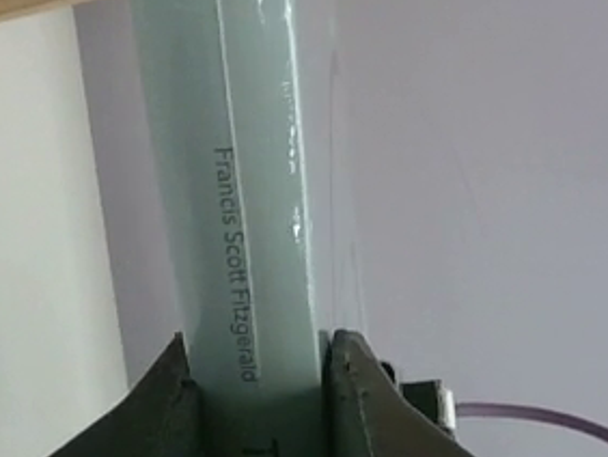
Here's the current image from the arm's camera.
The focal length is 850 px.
Q1. For the pale book at 220,50 and the spot at pixel 72,343, whose distance to the camera is larger?
A1. spot at pixel 72,343

Q2. Kindly provide the distance between the spot at pixel 149,354 and the pale book at 220,50. In cm, please. Round it. Leave out the unit.
A2. 65

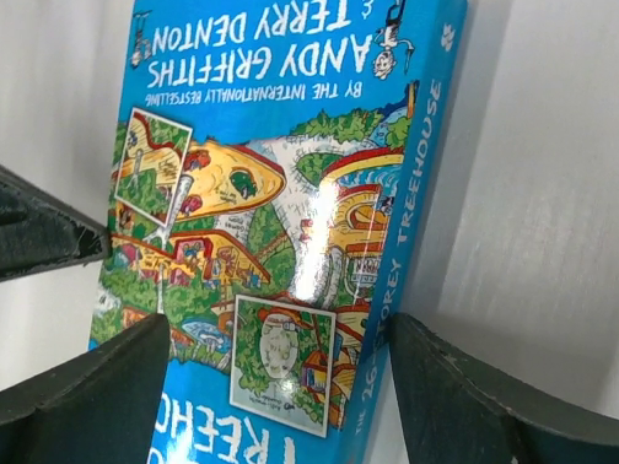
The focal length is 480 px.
Q3. For the spot at pixel 402,141 and the book at 267,208, whose distance to the camera is larger?
A3. book at 267,208

Q4. Kindly provide the distance between the spot at pixel 608,10 and the book at 267,208. In cm, please. Round it. Leave out the unit.
A4. 11

